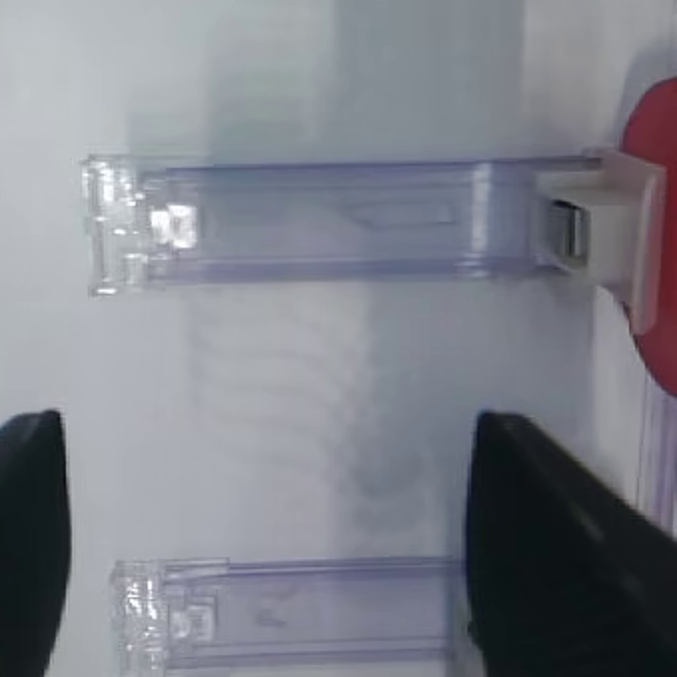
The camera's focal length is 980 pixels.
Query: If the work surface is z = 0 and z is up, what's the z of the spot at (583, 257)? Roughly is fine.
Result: 3 cm
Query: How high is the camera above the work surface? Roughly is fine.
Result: 27 cm
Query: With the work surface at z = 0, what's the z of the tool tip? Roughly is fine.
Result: 16 cm
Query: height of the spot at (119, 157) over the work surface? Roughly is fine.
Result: 0 cm
